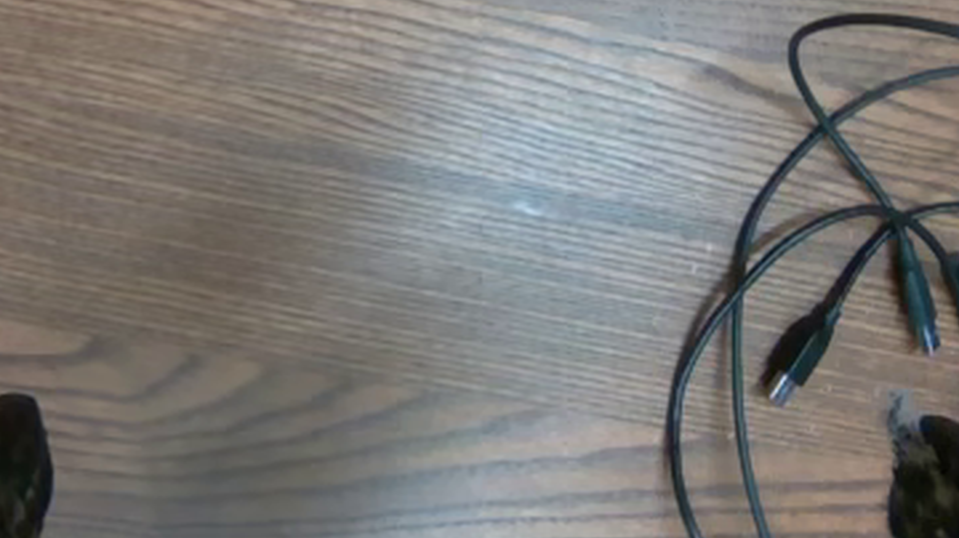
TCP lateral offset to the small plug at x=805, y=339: right by 5.4 inches
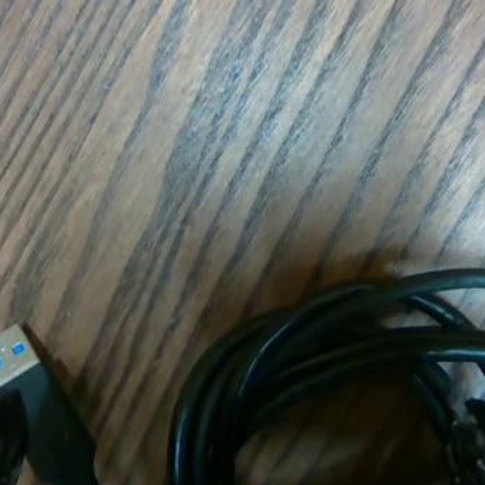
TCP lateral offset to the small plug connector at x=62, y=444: left by 1.7 inches
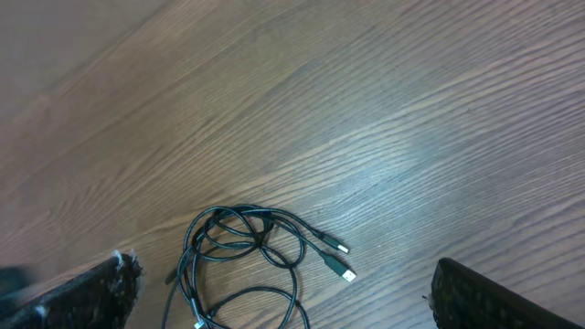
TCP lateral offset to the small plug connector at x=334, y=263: right by 2.0 inches
